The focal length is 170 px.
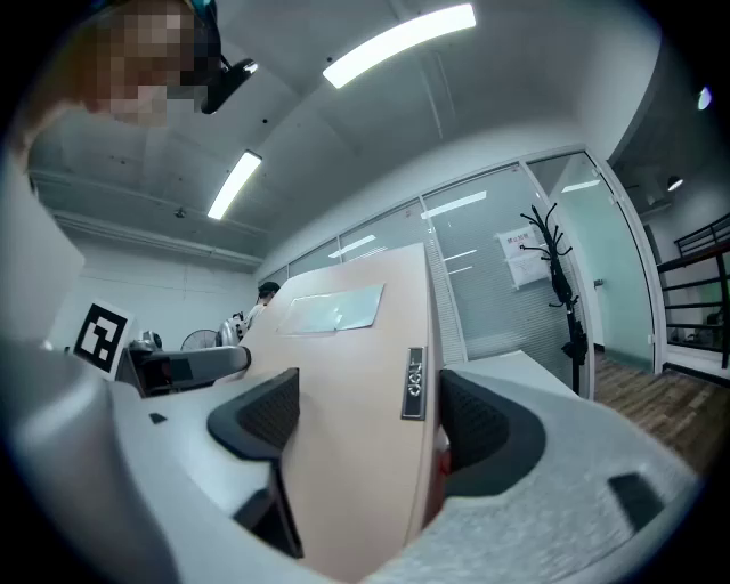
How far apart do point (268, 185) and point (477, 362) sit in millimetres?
3598

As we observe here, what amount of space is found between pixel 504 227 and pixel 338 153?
2.429 metres

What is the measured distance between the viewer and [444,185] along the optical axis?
146.0 centimetres

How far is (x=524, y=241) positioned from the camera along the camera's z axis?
1.072 metres

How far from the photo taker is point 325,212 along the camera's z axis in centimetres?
229.0

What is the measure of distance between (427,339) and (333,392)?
61mm

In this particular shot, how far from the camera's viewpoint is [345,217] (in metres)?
2.090

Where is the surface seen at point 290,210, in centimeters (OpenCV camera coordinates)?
(-139.0, -136.0, 281.3)

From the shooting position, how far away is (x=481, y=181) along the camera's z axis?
50.88 inches

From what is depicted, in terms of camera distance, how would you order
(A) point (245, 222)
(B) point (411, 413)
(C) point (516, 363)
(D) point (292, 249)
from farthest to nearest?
(A) point (245, 222)
(D) point (292, 249)
(C) point (516, 363)
(B) point (411, 413)

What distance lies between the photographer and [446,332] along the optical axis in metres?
1.354

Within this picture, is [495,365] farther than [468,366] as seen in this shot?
No

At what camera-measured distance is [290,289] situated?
0.185 metres

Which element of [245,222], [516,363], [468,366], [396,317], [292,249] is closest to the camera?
[396,317]

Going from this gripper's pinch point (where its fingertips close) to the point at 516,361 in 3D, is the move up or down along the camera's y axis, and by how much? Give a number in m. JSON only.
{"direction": "down", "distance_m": 0.445}

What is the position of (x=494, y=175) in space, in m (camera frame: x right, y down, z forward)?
(1.213, -1.047, 1.229)

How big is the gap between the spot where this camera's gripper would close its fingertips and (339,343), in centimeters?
1.8

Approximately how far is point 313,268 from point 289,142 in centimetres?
186.4

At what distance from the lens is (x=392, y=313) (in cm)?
11.2

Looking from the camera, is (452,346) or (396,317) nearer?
(396,317)

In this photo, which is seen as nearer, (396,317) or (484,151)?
(396,317)

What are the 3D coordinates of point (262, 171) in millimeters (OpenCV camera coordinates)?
(-1627, -1781, 2144)

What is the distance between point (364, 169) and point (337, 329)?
8.146 feet

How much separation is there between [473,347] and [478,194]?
1.362 meters

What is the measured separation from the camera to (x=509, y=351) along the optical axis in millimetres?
1061

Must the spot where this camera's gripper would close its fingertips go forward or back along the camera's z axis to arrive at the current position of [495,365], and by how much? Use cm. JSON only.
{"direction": "forward", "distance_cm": 80.3}

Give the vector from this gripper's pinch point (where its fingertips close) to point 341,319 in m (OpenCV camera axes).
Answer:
(-0.011, -0.028, 0.015)
